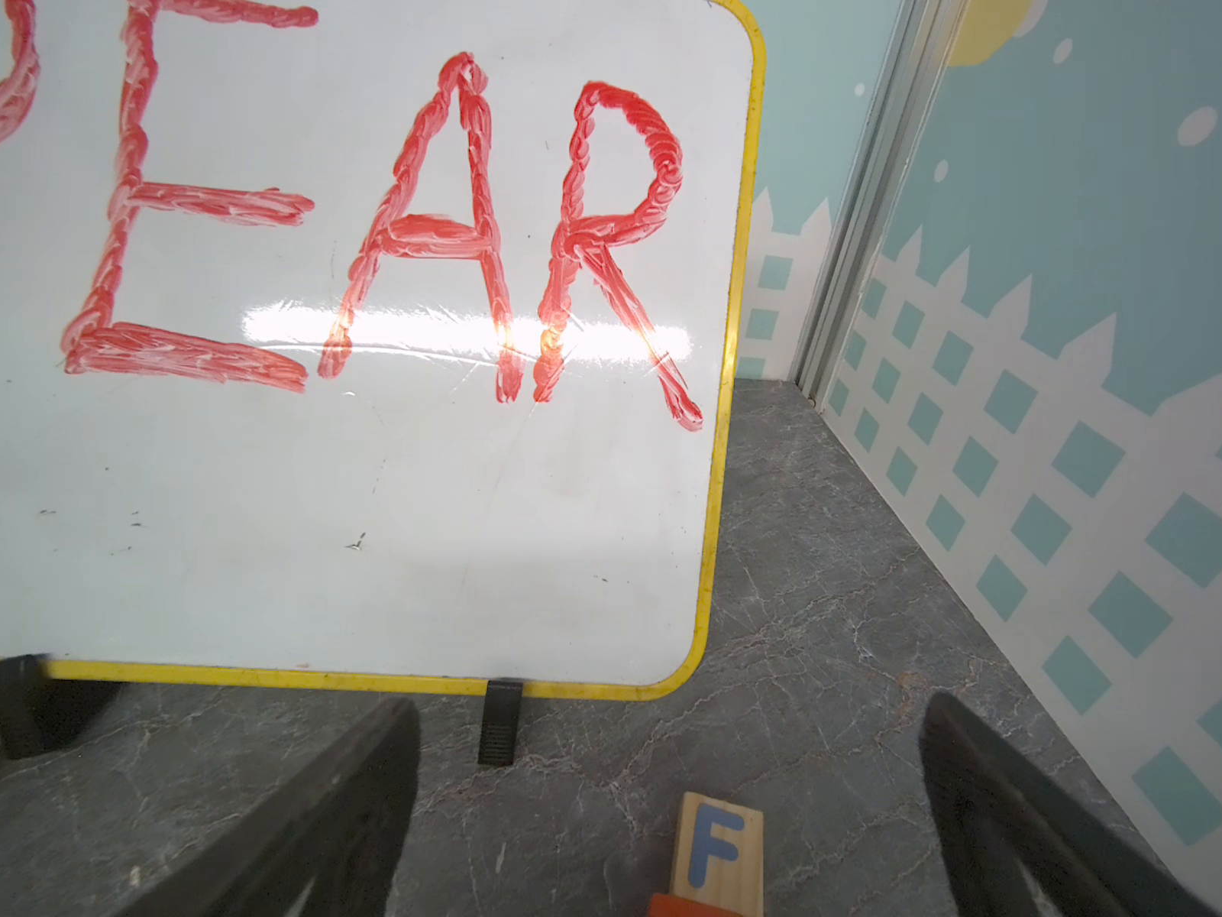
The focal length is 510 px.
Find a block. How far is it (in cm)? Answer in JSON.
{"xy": [719, 829], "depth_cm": 18.1}
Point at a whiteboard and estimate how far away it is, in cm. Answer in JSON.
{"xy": [231, 513], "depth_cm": 19.1}
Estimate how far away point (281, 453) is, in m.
0.194
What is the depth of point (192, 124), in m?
0.191
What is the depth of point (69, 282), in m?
0.183
